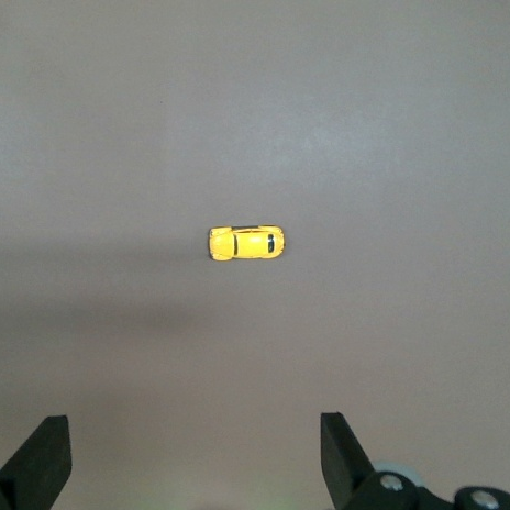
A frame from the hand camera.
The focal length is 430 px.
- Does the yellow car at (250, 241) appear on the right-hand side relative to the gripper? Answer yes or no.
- yes
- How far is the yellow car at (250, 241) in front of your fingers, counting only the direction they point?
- I'd say 0.425 meters.
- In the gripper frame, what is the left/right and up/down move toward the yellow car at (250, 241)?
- Move the gripper 0.049 meters to the right and 0.044 meters up.
